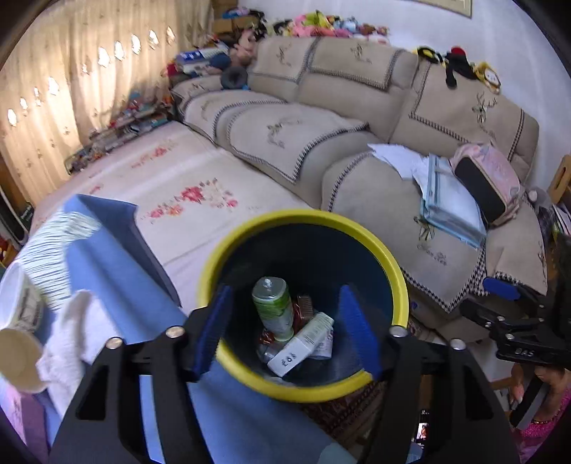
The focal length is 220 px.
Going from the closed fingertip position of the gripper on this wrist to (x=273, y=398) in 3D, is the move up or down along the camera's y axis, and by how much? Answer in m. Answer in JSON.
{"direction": "down", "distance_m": 0.104}

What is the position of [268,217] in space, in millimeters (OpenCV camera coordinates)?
(-20, -23, 281)

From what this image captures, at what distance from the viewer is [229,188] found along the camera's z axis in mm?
1072

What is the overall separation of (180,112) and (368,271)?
2046mm

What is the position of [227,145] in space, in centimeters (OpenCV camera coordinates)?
(-33.5, -54.1, 122.0)

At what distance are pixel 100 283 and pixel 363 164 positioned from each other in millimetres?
804

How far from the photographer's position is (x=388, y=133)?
1.003 metres

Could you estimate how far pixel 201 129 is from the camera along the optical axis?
139.0cm

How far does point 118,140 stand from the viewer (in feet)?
5.064

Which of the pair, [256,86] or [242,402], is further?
[256,86]

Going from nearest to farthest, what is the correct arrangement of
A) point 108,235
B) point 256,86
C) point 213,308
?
1. point 213,308
2. point 108,235
3. point 256,86

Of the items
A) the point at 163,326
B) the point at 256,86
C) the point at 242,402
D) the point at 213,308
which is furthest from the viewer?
the point at 256,86

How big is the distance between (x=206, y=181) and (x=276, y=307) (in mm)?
984

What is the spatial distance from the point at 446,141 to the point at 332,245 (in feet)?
3.143

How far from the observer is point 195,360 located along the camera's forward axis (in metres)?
0.063

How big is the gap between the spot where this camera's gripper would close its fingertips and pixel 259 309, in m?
0.207

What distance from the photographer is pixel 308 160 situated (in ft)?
2.692

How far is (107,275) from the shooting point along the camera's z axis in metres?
0.185

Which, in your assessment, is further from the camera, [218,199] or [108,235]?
[218,199]

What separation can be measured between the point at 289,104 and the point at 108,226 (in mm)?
1243

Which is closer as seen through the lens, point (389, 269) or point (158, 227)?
point (389, 269)

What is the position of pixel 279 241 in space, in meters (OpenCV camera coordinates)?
(-0.005, 0.009, 0.299)

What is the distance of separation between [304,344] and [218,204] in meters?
0.839

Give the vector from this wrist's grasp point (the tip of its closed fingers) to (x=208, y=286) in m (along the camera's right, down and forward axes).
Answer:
(-0.079, 0.018, 0.087)

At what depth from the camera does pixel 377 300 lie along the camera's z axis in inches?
9.79

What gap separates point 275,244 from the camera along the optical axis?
30.0cm

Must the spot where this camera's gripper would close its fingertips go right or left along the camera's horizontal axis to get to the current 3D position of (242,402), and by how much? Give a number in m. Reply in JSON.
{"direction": "left", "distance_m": 0.034}
